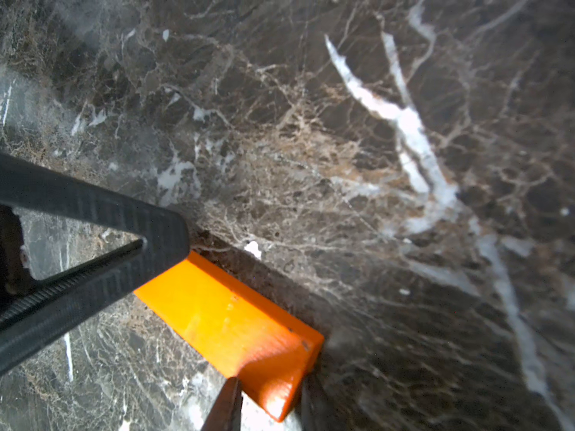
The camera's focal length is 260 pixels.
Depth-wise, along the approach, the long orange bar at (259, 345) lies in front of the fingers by 0.005 metres.
